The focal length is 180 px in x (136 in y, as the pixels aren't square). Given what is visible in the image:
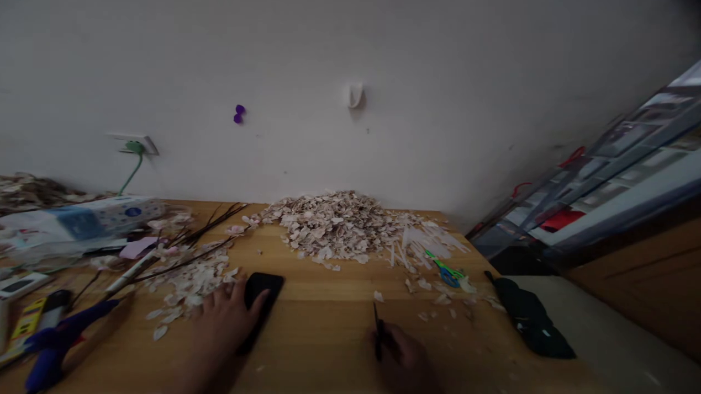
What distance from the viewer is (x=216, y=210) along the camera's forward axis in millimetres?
594

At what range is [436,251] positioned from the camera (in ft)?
1.896

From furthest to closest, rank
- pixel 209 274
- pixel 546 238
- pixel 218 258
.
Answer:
pixel 546 238 → pixel 218 258 → pixel 209 274

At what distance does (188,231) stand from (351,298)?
0.544m

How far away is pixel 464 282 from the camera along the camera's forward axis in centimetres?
48.4

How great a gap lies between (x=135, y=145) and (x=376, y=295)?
84.9cm

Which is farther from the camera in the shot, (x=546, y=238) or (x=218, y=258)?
(x=546, y=238)

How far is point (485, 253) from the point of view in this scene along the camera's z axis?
1.248 meters

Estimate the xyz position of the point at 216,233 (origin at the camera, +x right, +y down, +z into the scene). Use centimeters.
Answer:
(-41.9, 15.3, 50.6)

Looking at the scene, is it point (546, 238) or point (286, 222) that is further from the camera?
point (546, 238)

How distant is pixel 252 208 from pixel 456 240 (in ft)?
2.458

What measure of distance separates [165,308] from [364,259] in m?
0.459

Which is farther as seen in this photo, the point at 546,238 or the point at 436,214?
the point at 546,238

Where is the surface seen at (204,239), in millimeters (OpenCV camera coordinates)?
(-438, 168, 482)

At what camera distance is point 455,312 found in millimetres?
419

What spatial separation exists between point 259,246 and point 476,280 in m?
0.611

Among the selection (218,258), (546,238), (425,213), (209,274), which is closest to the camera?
(209,274)

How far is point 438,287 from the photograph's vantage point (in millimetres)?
470

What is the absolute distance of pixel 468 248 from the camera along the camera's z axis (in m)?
0.615

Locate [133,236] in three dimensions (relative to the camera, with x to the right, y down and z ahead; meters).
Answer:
(-0.633, 0.155, 0.448)

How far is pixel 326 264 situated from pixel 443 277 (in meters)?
0.315

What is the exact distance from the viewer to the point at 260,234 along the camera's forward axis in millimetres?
533

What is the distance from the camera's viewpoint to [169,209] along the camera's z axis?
1.715ft
